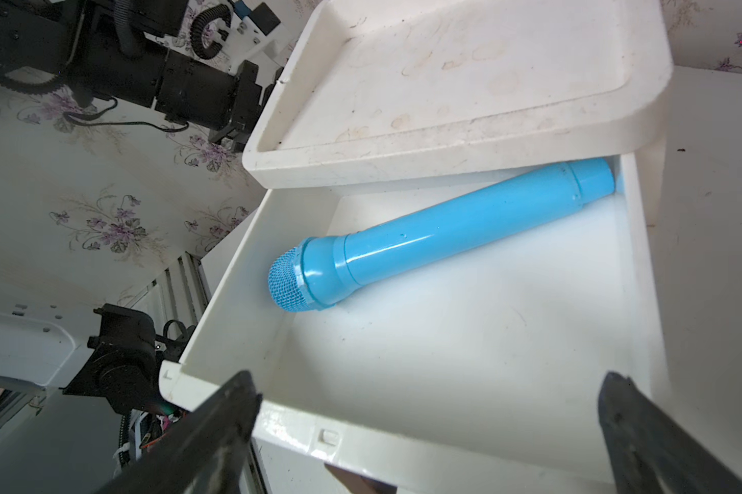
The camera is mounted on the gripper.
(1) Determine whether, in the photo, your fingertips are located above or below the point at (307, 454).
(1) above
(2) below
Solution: 1
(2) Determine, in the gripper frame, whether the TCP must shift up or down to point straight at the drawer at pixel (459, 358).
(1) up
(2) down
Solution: 2
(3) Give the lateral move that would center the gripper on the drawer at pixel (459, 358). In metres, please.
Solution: right 0.020 metres
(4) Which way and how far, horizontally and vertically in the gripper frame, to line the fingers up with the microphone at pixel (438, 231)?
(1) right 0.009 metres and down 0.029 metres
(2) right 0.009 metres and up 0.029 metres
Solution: 1
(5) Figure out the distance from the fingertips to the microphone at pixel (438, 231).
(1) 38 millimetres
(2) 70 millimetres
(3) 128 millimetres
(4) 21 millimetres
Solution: 3
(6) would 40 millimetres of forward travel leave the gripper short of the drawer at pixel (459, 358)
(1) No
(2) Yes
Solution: 2
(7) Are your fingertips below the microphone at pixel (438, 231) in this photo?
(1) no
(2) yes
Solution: 2
